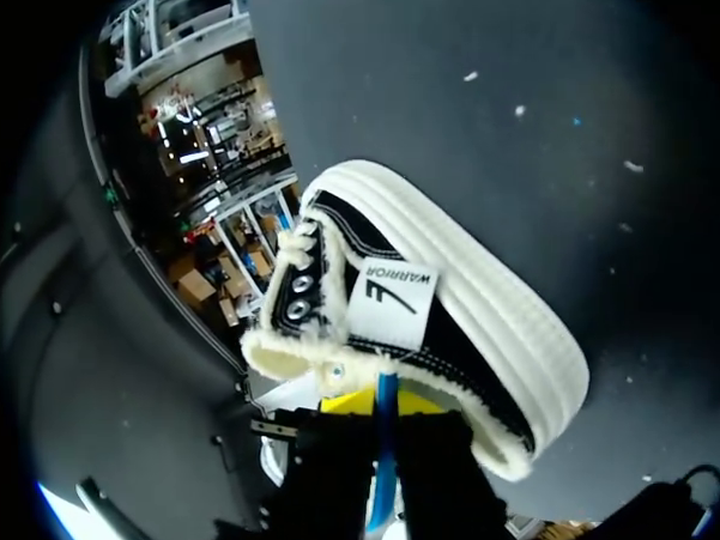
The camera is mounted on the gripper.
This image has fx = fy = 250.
direct distance point column 459, row 156–the insole at column 385, row 454 = 12.2 cm
more distant of point column 179, row 333 / the insole at column 385, row 454 = Point column 179, row 333
the shoe at column 463, row 309 observed depth = 9.2 cm
point column 460, row 187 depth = 10.3 cm
